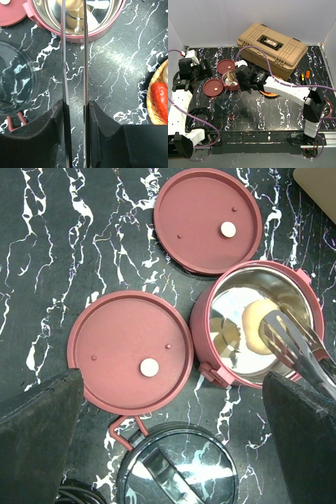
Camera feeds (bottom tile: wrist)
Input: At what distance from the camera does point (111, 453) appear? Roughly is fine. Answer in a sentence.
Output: The camera is separated from point (111, 453) by 14 in.
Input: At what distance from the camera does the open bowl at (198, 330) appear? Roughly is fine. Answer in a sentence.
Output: The camera is separated from the open bowl at (198, 330) by 13 in.
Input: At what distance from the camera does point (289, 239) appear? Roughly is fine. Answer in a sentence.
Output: The camera is separated from point (289, 239) by 17 in.
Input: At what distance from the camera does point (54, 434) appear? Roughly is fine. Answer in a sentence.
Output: The camera is separated from point (54, 434) by 5 in.
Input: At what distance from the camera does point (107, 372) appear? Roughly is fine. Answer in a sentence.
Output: The camera is separated from point (107, 372) by 14 in.
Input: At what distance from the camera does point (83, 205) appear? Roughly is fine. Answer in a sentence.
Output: The camera is separated from point (83, 205) by 15 in.
